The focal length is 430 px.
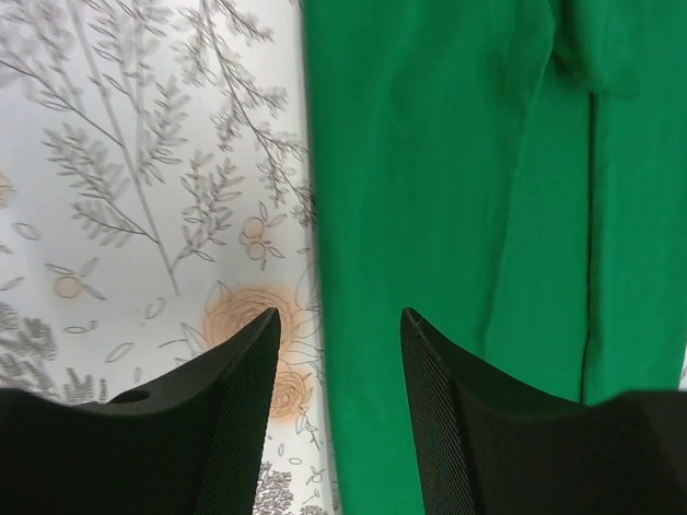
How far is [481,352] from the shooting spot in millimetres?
247

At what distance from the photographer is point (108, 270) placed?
0.567ft

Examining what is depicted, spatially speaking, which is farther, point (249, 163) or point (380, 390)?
point (380, 390)

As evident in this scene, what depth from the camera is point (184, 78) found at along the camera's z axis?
162 mm

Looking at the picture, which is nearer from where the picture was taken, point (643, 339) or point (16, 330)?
point (16, 330)

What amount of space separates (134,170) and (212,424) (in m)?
0.125

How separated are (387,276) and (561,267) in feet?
0.373

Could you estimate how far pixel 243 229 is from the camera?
18.6cm

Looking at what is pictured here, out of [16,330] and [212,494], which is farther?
[16,330]

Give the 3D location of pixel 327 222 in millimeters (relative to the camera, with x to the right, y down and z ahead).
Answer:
(-7, -16, 193)

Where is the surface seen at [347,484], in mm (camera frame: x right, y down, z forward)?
(2, 131, 244)

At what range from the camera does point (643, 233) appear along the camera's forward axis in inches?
10.32

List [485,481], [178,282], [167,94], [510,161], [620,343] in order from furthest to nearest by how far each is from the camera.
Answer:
1. [620,343]
2. [510,161]
3. [178,282]
4. [167,94]
5. [485,481]

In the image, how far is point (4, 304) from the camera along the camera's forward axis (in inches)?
6.44

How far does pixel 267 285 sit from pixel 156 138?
0.077m

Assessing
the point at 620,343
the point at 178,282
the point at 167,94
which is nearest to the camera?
the point at 167,94

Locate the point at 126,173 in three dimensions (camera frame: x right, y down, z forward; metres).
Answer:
(-0.084, -0.032, 0.165)

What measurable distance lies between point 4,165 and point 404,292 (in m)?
0.172

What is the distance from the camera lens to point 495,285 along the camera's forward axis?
23.5 centimetres

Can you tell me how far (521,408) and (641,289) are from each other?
0.883ft

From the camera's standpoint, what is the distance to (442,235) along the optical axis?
0.702ft

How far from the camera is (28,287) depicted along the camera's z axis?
0.165 metres

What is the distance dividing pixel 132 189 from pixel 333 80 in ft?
0.296
